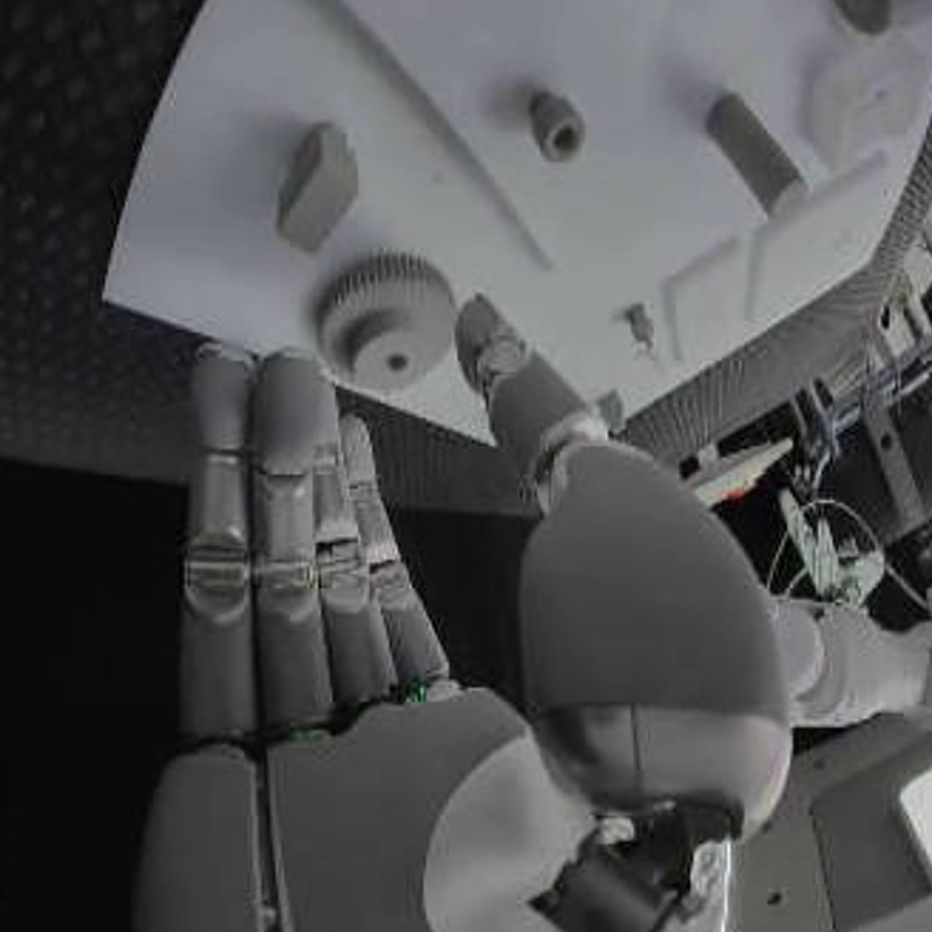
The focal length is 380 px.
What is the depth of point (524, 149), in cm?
9.6
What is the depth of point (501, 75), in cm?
7.6
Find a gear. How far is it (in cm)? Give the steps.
Pixel: (382, 319)
Edges: (349, 267), (422, 376)
Size in pixels = sqrt((422 - 349)^2 + (376 - 267)^2) = 131 px
Actual size ≈ 5.0 cm
Depth = focal length * actual size / size in pixels = 380 * 5.0 / 131 = 14.5 cm
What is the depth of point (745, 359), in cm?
33.2
